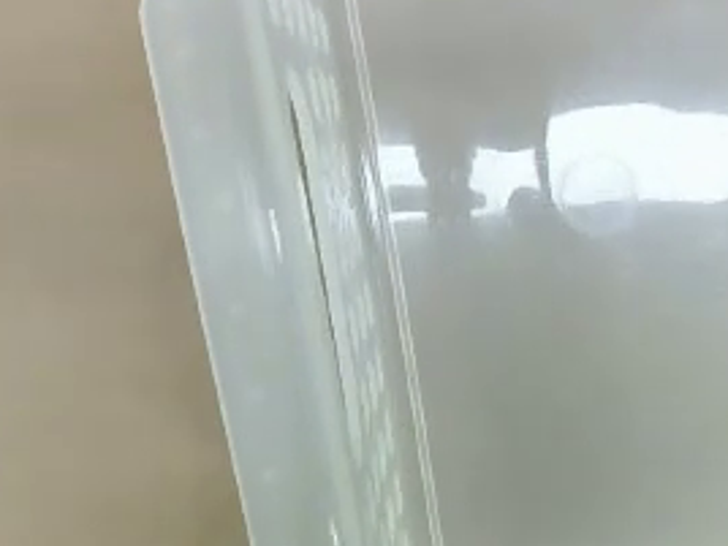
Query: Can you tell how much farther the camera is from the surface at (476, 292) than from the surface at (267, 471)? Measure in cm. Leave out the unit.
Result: 8.2
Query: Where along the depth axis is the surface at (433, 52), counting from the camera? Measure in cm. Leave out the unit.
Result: 18.7
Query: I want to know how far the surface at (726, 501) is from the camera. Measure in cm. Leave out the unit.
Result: 20.1
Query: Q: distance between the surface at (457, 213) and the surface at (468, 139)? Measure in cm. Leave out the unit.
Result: 1.4
